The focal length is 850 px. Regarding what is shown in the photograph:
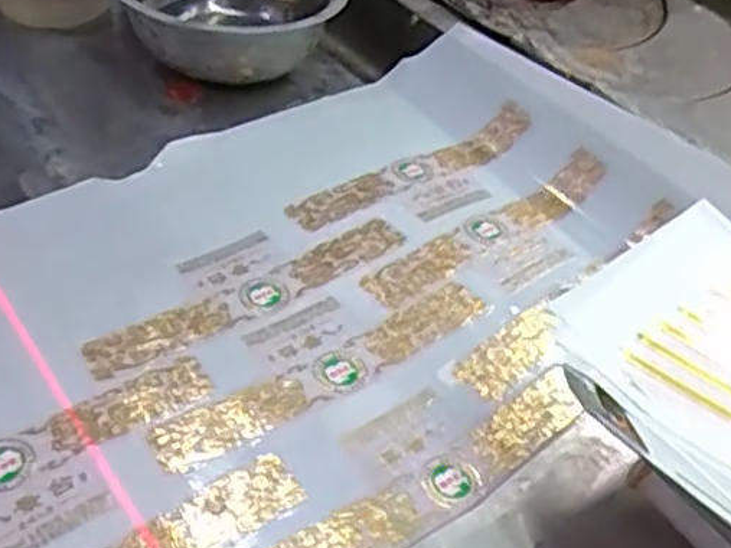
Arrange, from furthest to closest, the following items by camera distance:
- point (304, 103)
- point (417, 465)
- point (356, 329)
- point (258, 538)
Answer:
point (304, 103), point (356, 329), point (417, 465), point (258, 538)

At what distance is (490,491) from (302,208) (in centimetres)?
19.7

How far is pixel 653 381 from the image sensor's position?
0.333 meters

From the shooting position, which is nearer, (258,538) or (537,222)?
(258,538)

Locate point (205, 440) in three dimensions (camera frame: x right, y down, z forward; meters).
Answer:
(-0.069, 0.072, 0.362)

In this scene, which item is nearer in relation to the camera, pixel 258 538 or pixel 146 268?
pixel 258 538

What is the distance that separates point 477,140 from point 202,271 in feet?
0.726

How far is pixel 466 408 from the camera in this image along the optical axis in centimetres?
39.6

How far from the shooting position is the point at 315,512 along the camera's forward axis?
344mm

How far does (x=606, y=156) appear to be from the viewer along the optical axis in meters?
0.531

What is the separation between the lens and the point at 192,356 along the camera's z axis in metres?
0.394

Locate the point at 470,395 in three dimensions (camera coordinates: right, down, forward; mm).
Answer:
(49, 57, 401)

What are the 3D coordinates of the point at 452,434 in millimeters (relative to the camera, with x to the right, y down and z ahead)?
(39, 72, 385)

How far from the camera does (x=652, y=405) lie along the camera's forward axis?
0.325 meters

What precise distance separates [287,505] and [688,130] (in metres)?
0.360

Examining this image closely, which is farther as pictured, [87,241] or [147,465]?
[87,241]

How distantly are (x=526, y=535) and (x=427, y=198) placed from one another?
224mm

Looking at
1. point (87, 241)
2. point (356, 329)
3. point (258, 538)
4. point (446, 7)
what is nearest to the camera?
point (258, 538)

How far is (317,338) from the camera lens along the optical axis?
41.4 cm

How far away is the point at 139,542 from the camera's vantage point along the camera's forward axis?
1.057 feet

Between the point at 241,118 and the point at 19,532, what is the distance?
0.297 metres

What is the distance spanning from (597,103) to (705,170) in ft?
0.278

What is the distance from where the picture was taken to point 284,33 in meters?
0.529
